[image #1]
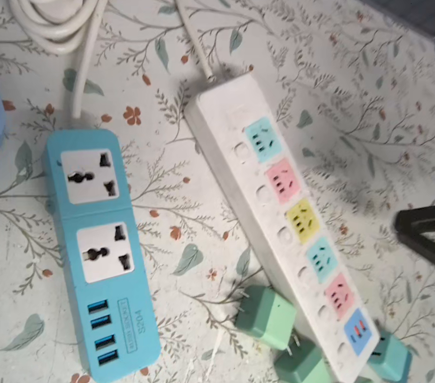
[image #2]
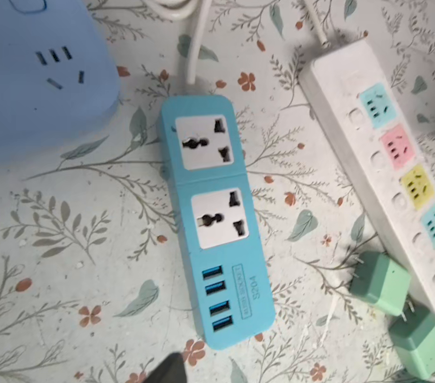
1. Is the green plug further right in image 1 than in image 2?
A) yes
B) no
B)
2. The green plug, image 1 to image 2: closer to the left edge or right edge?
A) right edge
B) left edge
A)
